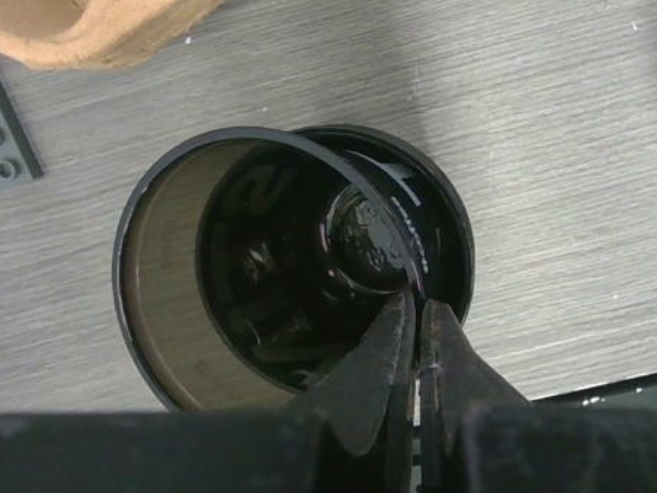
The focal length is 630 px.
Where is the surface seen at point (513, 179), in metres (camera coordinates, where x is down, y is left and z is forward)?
(-0.032, -0.089, 0.292)

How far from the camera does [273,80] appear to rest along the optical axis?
0.975ft

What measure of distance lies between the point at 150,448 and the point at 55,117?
0.315 metres

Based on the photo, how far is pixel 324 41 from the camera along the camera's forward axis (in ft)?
0.947

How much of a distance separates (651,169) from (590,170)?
0.029 metres

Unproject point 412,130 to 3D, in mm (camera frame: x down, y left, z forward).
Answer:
(-55, -40, 293)

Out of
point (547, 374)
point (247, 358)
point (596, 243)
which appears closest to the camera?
point (247, 358)

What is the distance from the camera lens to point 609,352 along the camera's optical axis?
0.308 meters

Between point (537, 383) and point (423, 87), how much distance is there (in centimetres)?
16.2

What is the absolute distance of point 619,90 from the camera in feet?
0.897

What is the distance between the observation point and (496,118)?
28.6 cm

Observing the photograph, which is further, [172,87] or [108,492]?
[172,87]

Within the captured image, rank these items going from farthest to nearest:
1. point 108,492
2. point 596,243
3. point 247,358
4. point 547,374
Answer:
point 547,374
point 596,243
point 247,358
point 108,492

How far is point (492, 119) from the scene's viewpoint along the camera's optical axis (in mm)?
286

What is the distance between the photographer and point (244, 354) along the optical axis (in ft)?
0.632

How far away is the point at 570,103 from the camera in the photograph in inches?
10.97

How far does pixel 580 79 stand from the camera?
27.5cm

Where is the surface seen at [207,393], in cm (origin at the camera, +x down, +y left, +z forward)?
(4.0, 3.2, 18.0)

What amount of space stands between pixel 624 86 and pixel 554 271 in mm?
94

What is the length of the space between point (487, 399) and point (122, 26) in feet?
0.607

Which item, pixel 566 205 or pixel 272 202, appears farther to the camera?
pixel 566 205

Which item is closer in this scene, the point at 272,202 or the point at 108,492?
the point at 108,492

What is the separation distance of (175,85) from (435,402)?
255 millimetres
